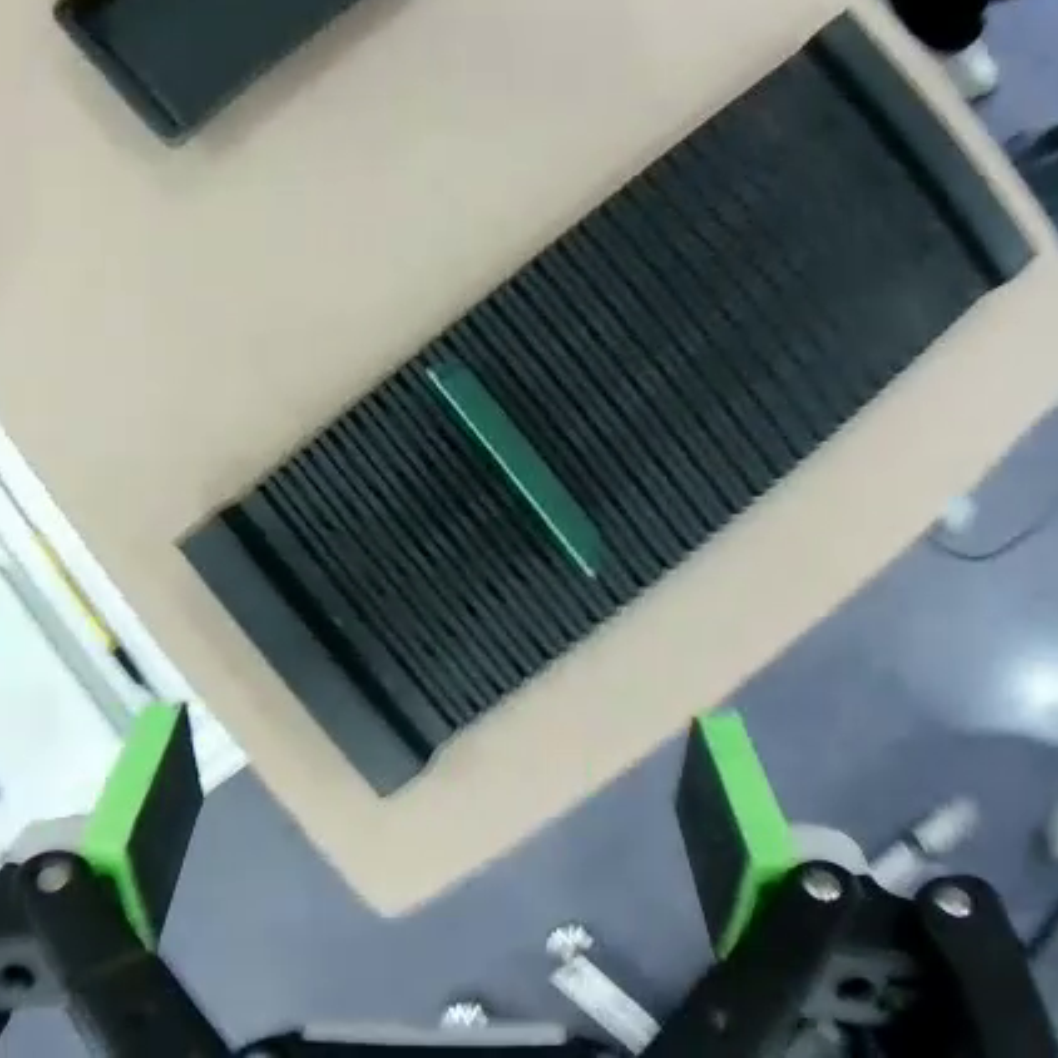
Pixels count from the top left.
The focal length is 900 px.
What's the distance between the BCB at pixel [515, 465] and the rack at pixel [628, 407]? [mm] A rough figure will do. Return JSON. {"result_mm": 72}
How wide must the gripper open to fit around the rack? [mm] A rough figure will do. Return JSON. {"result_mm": 175}
